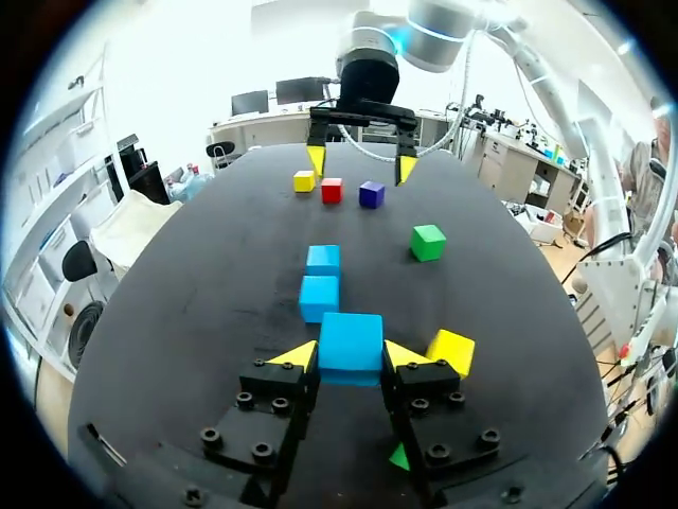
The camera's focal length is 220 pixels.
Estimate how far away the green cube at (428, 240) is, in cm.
25.8
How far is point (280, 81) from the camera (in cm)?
205.5
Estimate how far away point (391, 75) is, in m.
0.178
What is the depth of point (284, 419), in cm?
5.6
